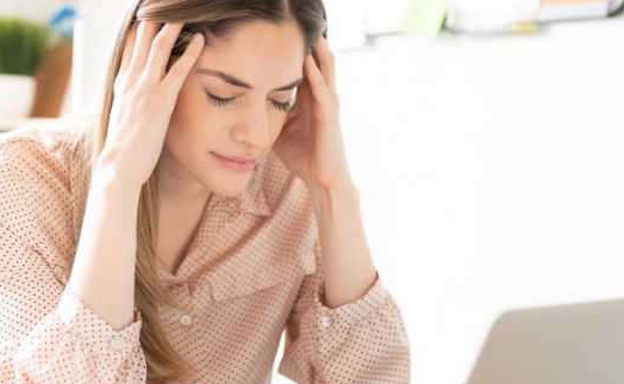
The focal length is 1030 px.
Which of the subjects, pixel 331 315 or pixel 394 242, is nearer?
pixel 331 315

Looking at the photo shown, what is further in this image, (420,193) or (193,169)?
(420,193)

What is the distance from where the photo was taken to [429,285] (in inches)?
72.7

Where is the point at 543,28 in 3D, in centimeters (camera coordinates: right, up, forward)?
(37, 26, 169)

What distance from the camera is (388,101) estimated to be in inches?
75.0

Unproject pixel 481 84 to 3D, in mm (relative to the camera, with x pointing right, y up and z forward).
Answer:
(284, 181, 1768)

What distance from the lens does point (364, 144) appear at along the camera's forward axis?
1944 millimetres

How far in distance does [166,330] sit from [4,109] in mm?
1321

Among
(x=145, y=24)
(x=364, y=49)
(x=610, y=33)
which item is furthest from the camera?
(x=364, y=49)

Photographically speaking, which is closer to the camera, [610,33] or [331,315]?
[331,315]

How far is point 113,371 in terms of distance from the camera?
104cm

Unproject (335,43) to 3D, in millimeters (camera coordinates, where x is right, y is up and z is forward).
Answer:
(43, 282, 1979)

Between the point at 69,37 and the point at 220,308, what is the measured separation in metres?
1.39

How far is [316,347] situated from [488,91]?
2.20 ft

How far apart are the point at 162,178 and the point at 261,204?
0.14m

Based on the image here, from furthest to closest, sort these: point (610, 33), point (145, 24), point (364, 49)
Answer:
point (364, 49), point (610, 33), point (145, 24)

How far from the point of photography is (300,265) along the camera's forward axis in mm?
1360

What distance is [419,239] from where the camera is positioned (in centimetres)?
186

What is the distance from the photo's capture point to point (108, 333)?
1.04 metres

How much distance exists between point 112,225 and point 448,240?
2.83 feet

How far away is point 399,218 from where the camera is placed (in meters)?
1.89

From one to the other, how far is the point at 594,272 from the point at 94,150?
2.71ft

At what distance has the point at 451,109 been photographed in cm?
181
